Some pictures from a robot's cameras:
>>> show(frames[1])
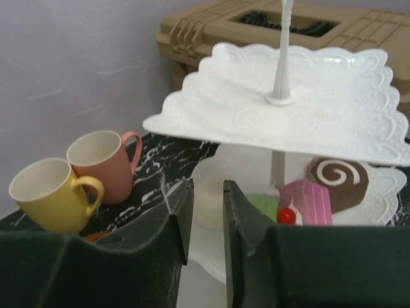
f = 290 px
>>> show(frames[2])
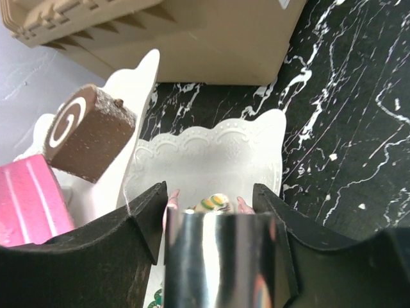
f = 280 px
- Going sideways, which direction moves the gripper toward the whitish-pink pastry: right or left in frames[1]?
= right
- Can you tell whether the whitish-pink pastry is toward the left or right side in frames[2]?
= left
